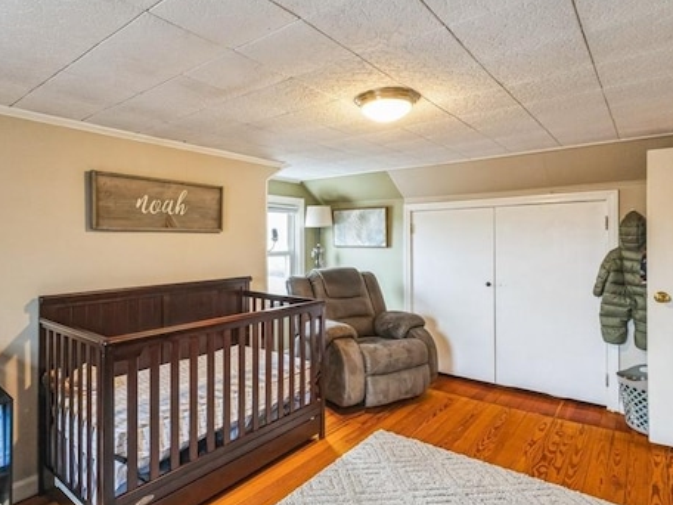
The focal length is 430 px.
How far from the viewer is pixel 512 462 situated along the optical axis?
8.49 feet

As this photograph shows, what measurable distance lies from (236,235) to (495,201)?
231cm

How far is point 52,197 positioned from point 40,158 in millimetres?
208

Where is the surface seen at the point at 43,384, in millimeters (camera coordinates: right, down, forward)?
(-1503, 675, 2113)

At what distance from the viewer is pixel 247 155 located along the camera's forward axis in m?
3.30

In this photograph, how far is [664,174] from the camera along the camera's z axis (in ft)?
9.10

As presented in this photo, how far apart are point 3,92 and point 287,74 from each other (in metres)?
1.28

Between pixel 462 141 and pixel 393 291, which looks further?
pixel 393 291

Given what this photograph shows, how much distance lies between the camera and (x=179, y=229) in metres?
2.86

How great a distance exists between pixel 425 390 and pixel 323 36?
3004 mm

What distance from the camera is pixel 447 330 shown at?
4.29m

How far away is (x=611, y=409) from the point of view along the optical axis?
3496mm

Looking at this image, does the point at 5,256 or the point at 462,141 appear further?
the point at 462,141

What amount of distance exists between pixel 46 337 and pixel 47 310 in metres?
0.15

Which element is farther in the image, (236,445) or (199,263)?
(199,263)

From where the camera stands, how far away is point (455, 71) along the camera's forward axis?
1.76 metres

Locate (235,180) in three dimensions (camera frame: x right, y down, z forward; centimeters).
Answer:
(-79, -56, 330)

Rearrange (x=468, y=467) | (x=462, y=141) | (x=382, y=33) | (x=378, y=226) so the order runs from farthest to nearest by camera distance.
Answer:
(x=378, y=226)
(x=462, y=141)
(x=468, y=467)
(x=382, y=33)

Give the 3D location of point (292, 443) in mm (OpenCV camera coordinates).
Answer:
(-268, 1142, 2586)

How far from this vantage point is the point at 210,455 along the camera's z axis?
206 cm

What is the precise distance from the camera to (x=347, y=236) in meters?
4.85

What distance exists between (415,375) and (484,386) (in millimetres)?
934

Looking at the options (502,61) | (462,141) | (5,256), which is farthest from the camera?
(462,141)
